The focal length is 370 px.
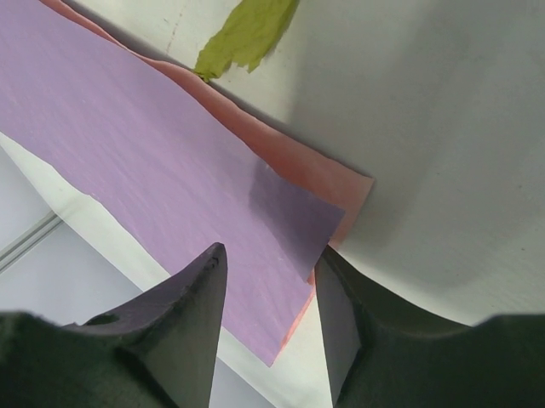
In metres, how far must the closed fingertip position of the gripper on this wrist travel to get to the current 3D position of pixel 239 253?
0.08

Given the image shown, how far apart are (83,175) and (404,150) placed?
0.33m

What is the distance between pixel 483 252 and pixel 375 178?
0.04 meters

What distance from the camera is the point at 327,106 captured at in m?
0.11

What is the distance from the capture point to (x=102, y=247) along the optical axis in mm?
710

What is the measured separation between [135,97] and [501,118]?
5.93 inches

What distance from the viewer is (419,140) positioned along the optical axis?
0.309ft

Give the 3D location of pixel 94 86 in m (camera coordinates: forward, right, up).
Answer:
(0.192, -0.093, 0.062)

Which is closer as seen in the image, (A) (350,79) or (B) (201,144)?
(A) (350,79)

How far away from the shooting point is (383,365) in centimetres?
5.7

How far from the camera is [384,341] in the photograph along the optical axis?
57 mm

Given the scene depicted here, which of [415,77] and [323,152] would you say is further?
[323,152]

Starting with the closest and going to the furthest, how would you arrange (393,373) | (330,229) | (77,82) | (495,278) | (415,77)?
(393,373) < (415,77) < (495,278) < (330,229) < (77,82)

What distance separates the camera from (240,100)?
0.424 ft

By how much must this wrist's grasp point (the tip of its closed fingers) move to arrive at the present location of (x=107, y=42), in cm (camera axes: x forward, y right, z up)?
(0.3, -6.7, 8.7)

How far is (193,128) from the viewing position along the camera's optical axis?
16.0 cm

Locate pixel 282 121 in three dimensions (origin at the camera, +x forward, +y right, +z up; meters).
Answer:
(0.123, 0.003, 0.027)

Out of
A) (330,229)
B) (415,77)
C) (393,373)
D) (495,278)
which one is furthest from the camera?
(330,229)

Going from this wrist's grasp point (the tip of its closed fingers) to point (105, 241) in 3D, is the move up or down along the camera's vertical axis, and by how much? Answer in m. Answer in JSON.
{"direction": "down", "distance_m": 0.044}

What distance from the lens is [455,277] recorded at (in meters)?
0.12

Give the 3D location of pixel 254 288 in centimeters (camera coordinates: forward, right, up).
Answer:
(25.4, -1.3, -5.9)

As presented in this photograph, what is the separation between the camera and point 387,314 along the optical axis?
7.7 cm

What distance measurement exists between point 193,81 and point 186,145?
46 millimetres

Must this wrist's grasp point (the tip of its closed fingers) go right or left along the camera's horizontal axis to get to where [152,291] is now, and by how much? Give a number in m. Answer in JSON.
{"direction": "left", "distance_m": 0.030}

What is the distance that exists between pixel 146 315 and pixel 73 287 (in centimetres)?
94.5

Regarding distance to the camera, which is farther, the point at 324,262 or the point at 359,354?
the point at 324,262

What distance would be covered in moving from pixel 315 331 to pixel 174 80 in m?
0.19
